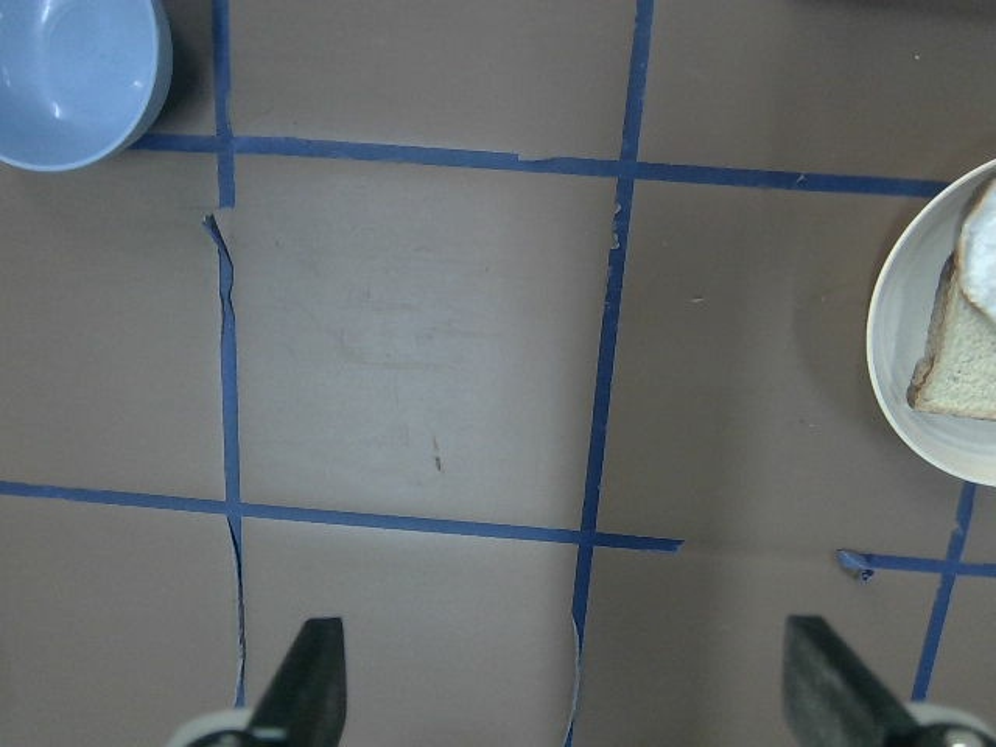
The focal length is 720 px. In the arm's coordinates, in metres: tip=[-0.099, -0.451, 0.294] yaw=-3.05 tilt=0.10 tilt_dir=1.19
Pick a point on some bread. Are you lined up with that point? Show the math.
Bread: at (953, 382)
Where the gripper would land: (546, 371)
Error right in the picture ≈ 0.239 m
Error up in the picture ≈ -0.007 m
Picture right, in the arm's axes = (cos(yaw), sin(yaw)) = (cos(-3.05), sin(-3.05)) = (-0.996, -0.091)
Picture up, in the arm's axes = (-sin(yaw), cos(yaw)) = (0.091, -0.996)
Move = error right × picture right + error up × picture up = 0.239 × (-0.996, -0.091) + (-0.007) × (0.091, -0.996) = (-0.239, -0.015) m
New position = tip + move = (-0.099, -0.451) + (-0.239, -0.015) = (-0.338, -0.466) m
Length of the move = √((-0.239)² + (-0.015)²) = 0.239 m
Lined up (within 0.02 m)? 0.239 ≥ 0.02, so no
